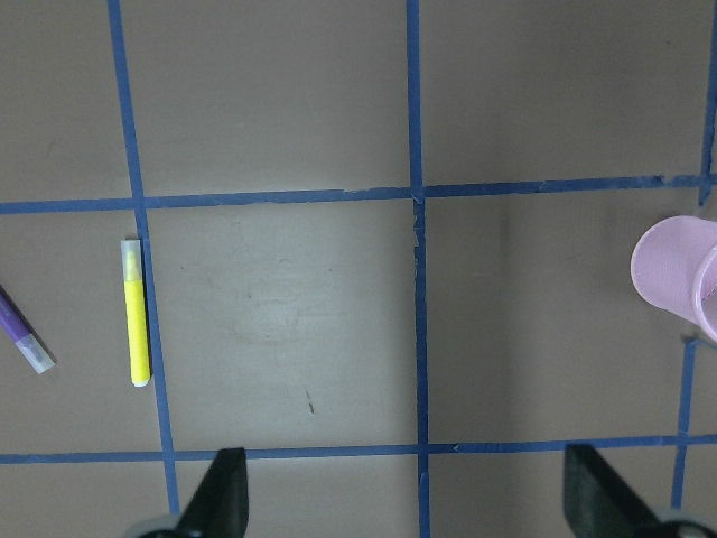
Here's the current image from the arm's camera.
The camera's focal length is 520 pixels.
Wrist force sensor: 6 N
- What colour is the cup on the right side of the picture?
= The cup is pink.
- Find the real distance, not the image one, between point <208, 43> and point <465, 305>. Report lengths in inches. Leave out the unit.
= 12.2
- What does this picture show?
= A grey-brown surface divided into a grid by blue tape, with a yellow marker, a purple marker and a pink cup on it, and dark gripper fingers at the bottom edge.
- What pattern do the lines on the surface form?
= They form a grid of large rectangles.
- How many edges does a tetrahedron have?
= A tetrahedron has six edges.
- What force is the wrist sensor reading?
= The wrist sensor is reading 6 N.
